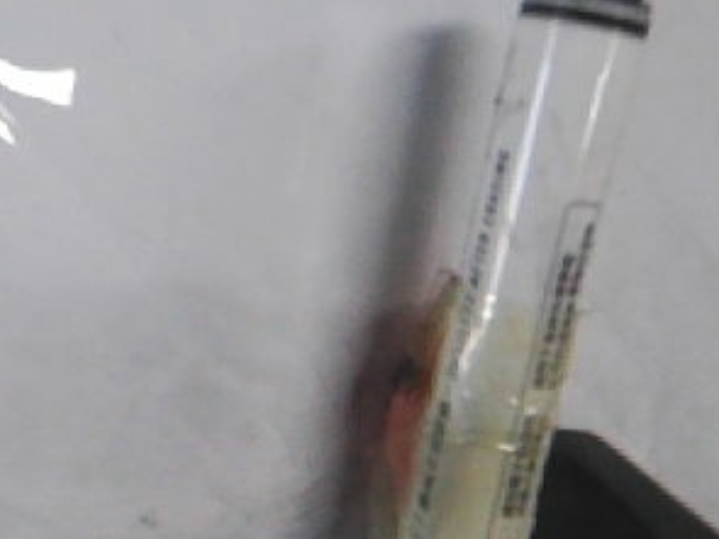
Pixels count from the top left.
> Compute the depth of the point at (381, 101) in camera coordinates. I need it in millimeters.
164 mm
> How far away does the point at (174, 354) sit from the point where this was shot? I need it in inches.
6.1 in
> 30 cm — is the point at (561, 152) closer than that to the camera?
yes
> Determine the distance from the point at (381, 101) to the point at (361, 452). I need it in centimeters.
5.1 cm
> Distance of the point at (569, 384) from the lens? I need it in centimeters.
20.1 cm
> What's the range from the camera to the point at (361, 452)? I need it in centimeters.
17.8 cm
